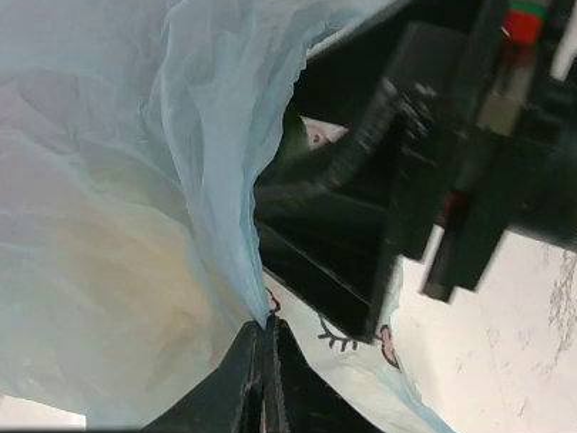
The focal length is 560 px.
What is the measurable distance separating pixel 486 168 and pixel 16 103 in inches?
10.61

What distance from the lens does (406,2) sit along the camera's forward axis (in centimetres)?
18.7

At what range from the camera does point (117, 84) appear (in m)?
0.315

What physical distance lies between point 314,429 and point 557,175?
9.6cm

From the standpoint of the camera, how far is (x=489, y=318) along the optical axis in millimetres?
381

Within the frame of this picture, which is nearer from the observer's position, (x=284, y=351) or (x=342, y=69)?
(x=284, y=351)

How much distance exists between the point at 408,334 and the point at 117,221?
197 mm

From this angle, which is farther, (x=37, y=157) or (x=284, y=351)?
(x=37, y=157)

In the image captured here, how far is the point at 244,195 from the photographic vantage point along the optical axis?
17.8 cm

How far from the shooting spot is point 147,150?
0.308m

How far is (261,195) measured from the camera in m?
0.175

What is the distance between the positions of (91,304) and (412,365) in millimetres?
208

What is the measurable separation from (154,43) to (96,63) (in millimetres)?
35

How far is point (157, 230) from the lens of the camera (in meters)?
0.307

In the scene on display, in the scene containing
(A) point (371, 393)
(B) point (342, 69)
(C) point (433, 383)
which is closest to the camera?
(B) point (342, 69)

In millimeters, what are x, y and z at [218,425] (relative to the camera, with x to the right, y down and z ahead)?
(-10, 30, 79)

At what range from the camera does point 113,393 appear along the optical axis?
1.015 ft

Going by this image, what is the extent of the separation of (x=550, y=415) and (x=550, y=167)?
0.326 metres

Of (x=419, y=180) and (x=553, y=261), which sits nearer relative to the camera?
(x=419, y=180)

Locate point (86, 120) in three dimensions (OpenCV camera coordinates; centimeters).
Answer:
(-11.3, -5.3, 31.2)

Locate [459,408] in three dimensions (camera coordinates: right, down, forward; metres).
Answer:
(0.117, 0.132, 0.377)

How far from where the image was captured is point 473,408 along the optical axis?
380 millimetres

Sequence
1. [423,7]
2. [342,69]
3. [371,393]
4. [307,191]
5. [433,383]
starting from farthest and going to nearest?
1. [433,383]
2. [371,393]
3. [342,69]
4. [423,7]
5. [307,191]
